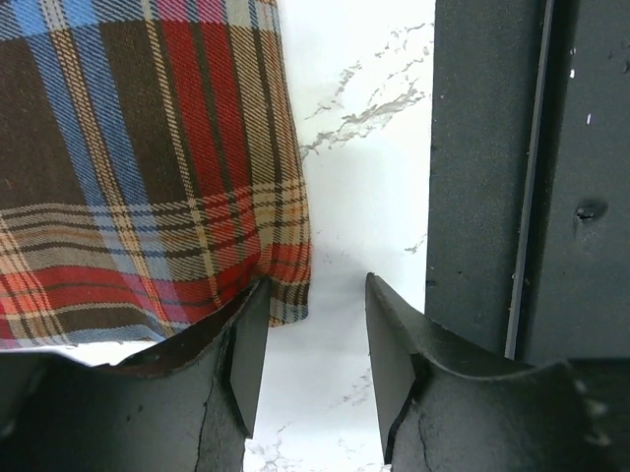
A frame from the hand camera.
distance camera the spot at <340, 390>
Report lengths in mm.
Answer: 172mm.
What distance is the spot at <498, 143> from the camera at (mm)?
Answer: 129mm.
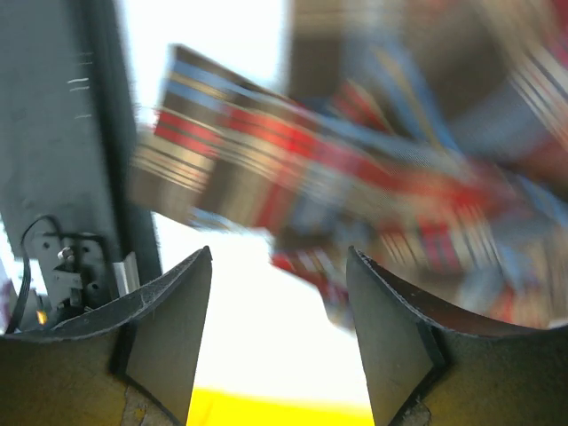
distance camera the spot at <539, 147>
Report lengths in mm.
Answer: 185mm.
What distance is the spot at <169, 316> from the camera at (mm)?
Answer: 96mm.
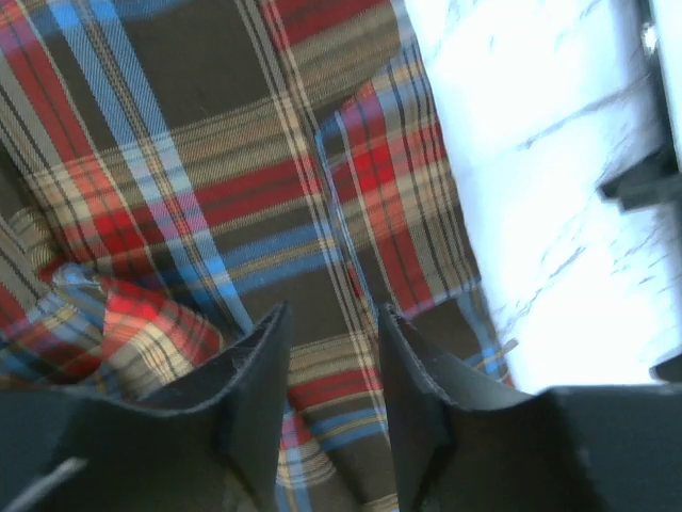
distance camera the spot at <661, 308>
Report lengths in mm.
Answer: 259mm.
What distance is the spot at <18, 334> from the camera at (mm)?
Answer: 184mm.
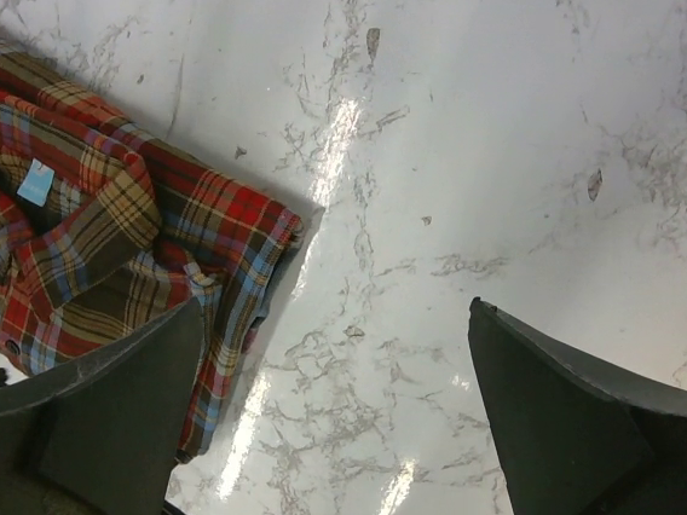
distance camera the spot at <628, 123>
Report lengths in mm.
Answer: 208mm.
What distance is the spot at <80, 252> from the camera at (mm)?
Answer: 278mm.
